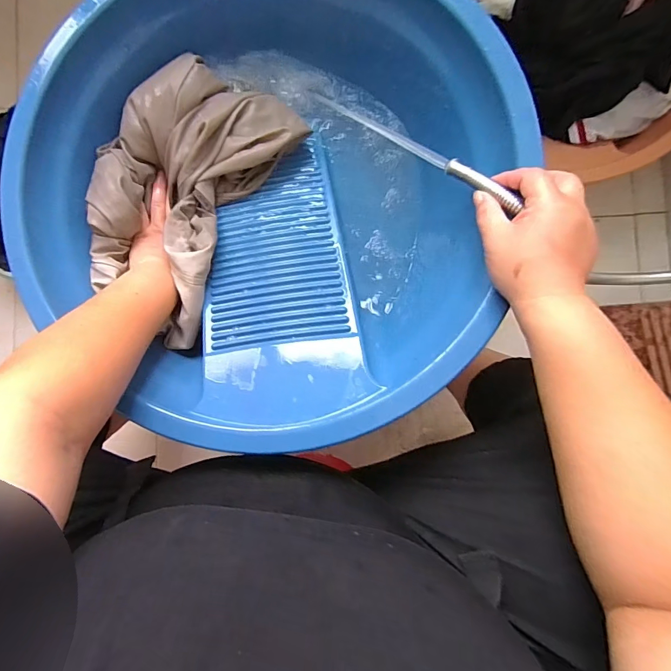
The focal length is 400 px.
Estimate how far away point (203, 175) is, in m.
0.40
